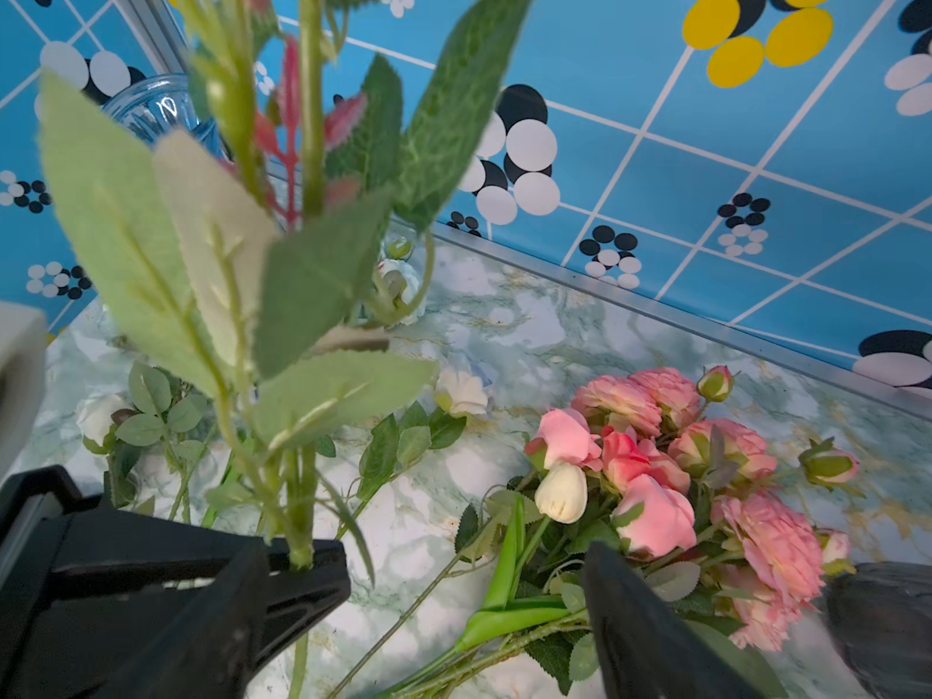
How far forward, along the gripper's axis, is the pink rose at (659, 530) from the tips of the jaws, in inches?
5.3 inches
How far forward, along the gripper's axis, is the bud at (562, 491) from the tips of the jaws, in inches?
6.6 inches
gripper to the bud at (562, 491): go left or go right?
Right
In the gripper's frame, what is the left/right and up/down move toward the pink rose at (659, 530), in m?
0.175 meters right, 0.153 meters down
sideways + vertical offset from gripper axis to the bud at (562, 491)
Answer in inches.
4.5 inches right, 5.9 inches down
